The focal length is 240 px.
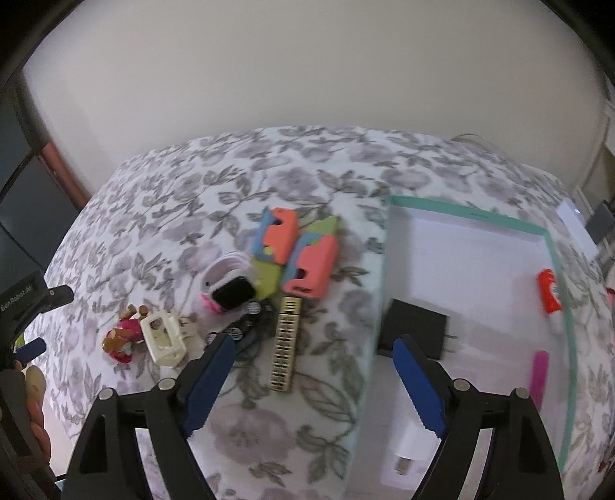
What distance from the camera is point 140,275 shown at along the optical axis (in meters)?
0.266

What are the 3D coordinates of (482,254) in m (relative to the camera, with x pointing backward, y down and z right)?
(-0.211, -0.018, 0.190)

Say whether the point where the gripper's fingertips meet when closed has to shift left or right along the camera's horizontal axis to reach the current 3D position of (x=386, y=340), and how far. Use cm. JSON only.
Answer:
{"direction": "right", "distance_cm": 5.2}

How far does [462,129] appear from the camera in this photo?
333 mm

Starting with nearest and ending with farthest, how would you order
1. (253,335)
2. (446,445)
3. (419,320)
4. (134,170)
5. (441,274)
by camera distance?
(446,445), (419,320), (253,335), (441,274), (134,170)

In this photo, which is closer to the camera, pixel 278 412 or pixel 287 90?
pixel 278 412

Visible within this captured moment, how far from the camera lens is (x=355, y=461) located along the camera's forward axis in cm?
13.7

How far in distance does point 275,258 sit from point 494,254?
9.54 inches

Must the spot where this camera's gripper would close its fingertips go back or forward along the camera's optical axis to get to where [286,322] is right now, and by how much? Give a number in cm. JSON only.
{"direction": "forward", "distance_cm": 6.1}

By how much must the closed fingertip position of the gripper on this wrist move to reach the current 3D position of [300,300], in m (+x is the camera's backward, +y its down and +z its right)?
(-0.070, -0.011, -0.010)

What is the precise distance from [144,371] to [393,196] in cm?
33.3

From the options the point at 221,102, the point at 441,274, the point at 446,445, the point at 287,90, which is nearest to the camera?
the point at 446,445

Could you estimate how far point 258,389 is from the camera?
7.09 inches

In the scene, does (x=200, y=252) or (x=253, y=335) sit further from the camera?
(x=200, y=252)

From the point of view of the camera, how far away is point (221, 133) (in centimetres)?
48.6

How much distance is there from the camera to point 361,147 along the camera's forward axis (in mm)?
340

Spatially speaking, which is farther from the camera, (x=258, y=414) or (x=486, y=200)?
(x=486, y=200)

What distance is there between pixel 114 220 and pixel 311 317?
1.533ft

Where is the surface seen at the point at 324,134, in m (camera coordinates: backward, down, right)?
(-0.378, -0.246, 0.024)

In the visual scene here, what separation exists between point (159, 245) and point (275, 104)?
364 mm

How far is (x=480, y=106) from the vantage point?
0.276m

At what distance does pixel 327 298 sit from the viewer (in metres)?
0.217

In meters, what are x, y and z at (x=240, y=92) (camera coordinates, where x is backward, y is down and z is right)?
(-0.390, -0.386, -0.153)

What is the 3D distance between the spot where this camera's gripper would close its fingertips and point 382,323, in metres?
0.062

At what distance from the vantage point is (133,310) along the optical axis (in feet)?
0.649

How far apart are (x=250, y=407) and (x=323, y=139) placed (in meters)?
0.403

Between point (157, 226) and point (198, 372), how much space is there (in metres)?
0.333
